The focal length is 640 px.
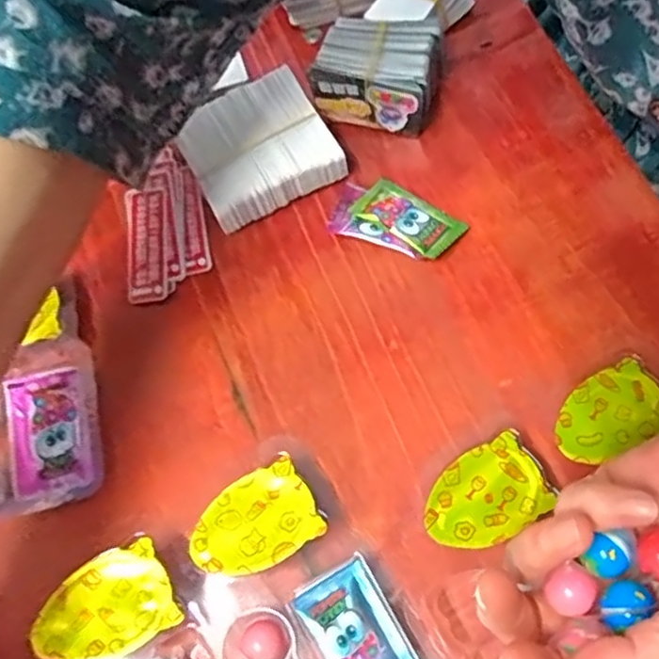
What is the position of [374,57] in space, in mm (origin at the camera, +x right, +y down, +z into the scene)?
(26, -135, 340)

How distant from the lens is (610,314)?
0.290 meters

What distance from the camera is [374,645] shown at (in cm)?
23.9

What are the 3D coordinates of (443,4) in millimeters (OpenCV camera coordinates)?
(66, -177, 369)

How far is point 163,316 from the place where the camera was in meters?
0.338

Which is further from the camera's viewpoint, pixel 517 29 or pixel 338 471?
pixel 517 29

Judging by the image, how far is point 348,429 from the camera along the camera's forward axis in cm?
29.5

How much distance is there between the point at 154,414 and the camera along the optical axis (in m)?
0.318

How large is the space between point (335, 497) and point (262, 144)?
0.180 m

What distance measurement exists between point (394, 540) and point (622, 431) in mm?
109

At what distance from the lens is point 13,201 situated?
23.8 centimetres

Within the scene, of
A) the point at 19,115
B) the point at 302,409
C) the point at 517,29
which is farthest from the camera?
the point at 517,29

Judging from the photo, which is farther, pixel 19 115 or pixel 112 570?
pixel 112 570

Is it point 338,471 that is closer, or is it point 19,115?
point 19,115

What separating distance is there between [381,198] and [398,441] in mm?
127

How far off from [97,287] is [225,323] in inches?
2.67

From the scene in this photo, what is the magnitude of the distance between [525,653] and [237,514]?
5.33 inches

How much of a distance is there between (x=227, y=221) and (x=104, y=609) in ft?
0.603

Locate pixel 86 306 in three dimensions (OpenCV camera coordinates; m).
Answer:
(-0.115, -0.008, 0.346)

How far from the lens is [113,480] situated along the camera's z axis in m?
0.307

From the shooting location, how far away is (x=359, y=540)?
0.892ft

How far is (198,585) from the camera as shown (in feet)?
0.945

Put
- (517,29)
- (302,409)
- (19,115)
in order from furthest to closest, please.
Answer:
(517,29) > (302,409) > (19,115)
